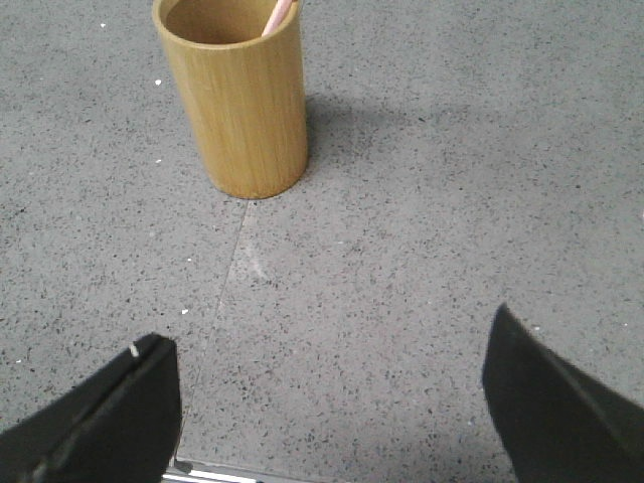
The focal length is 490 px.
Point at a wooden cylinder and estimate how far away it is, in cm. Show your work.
Location: (239, 79)
Edges: (182, 100), (303, 95)
Span in pixels = √((303 - 182)² + (100 - 95)²) = 121 px
Actual span ≈ 7.5 cm
Depth = focal length · actual span / span in pixels = 490 · 7.5 / 121 = 30.4 cm
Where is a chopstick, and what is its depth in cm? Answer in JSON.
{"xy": [272, 24], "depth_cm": 28.9}
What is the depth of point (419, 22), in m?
0.475
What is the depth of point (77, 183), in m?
0.382
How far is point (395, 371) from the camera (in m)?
0.295
